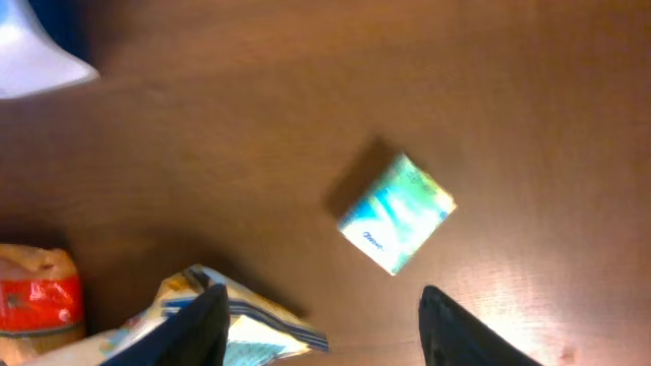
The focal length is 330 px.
> Depth reading at the point at column 256, row 132? Roughly is fine. Reply in plain English.
Seen from the camera, the point at column 256, row 132 lies at a depth of 27 cm.
> Camera-to-point at column 254, row 349 range? Roughly is fine. Reply in plain English.
The point at column 254, row 349 sits 25 cm from the camera.
> When you look at this picture and think about how far things are from the camera, which would you say is nearer, the point at column 498, row 348 or the point at column 141, row 203? Reply in plain English.
Out of the point at column 498, row 348 and the point at column 141, row 203, closest to the camera is the point at column 498, row 348.
> In three-dimensional space, how far apart are the point at column 277, row 19 and the point at column 498, row 348? Roughly is fine. Reply in plain English.
The point at column 498, row 348 lies at a distance from the point at column 277, row 19 of about 26 cm.
